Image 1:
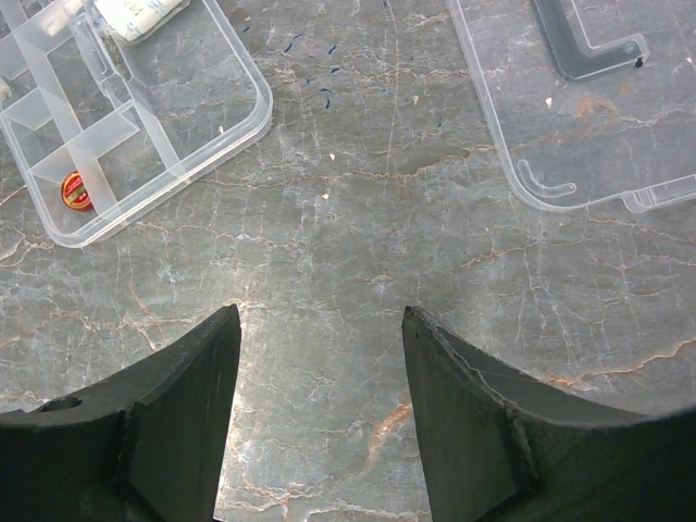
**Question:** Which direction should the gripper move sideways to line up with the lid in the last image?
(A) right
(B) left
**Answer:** B

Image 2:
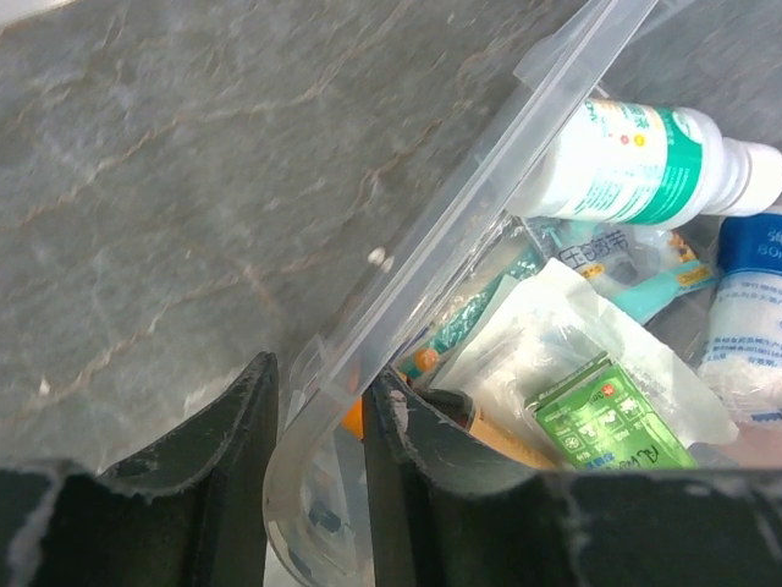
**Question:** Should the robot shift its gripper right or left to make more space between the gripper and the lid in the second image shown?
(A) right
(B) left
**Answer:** B

